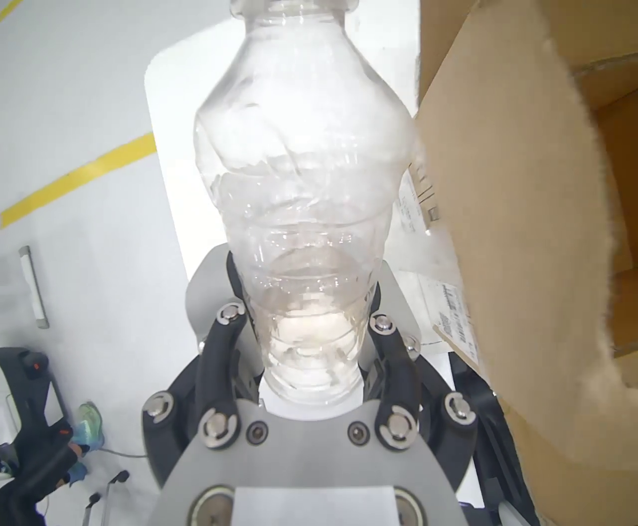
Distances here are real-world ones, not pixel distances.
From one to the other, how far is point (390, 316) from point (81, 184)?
65.29 inches

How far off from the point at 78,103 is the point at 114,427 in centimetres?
173.0

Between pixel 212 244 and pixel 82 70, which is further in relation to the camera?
pixel 82 70

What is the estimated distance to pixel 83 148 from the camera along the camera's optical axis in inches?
44.77

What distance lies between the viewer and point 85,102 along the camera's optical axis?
1.122 metres

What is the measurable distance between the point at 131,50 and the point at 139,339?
1.426 meters

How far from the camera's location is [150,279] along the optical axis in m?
1.107

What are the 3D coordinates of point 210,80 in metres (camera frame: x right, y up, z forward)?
(-0.164, 0.303, 0.375)

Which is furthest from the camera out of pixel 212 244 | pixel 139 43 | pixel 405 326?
pixel 139 43

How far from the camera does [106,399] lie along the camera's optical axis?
119.0 cm

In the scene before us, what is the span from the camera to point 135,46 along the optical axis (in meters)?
1.056

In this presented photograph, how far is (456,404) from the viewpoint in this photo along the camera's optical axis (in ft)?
0.228

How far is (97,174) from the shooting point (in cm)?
113.0

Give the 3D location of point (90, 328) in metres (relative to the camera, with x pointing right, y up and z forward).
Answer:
(-1.142, -0.331, 1.176)

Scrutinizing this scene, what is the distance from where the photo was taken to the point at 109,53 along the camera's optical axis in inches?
42.54

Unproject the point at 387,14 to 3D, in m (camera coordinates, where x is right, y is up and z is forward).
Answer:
(0.113, 0.368, 0.322)

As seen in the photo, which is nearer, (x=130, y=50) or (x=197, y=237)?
(x=197, y=237)

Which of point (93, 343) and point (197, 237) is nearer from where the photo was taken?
point (197, 237)

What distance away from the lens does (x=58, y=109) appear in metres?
1.152

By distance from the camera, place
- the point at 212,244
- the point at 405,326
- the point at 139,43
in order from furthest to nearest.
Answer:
the point at 139,43, the point at 212,244, the point at 405,326

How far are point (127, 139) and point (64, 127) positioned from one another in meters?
0.453

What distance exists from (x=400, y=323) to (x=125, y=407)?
163.3 centimetres

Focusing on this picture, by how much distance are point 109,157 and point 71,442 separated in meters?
1.466
